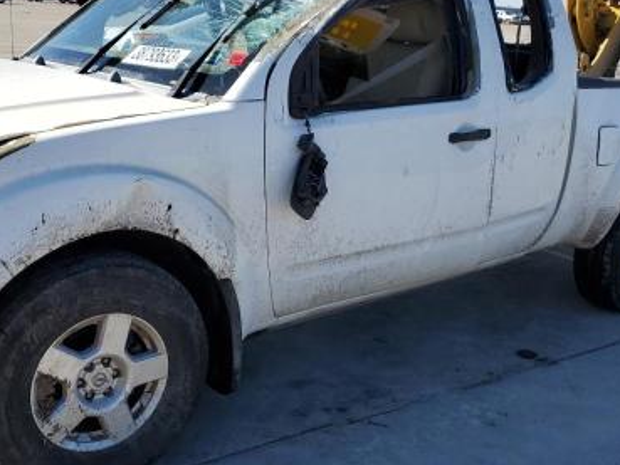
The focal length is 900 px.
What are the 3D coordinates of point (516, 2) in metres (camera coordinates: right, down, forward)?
(0.97, -1.08, 4.37)

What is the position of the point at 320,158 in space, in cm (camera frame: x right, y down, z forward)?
(3, -27, 328)

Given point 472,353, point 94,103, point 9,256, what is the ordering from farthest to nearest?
point 472,353 > point 94,103 > point 9,256

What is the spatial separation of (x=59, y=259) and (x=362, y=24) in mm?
1632

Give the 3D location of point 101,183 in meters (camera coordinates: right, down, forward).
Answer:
(-0.65, -0.15, 2.79)

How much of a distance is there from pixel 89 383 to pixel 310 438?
3.21 feet

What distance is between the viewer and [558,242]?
15.4ft

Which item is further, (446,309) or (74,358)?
(446,309)

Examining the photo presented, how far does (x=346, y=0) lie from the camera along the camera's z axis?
3.46 metres

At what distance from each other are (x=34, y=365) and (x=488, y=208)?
218 centimetres

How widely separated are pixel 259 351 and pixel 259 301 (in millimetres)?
1035

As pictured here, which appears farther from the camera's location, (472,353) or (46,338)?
(472,353)

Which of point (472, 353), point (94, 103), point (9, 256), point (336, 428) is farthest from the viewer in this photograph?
point (472, 353)

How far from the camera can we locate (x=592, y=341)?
4.78 meters

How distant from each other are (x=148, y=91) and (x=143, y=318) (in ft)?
2.91

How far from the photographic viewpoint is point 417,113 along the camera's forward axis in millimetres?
3681

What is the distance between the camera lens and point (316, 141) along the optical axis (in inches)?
131

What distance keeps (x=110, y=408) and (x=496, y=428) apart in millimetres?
1630

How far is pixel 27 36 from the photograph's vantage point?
82.1 ft

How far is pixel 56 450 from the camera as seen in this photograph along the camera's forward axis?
2.90 m

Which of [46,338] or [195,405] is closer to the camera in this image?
[46,338]

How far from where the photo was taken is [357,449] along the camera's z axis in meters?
3.48

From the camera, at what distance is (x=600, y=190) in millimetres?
4699
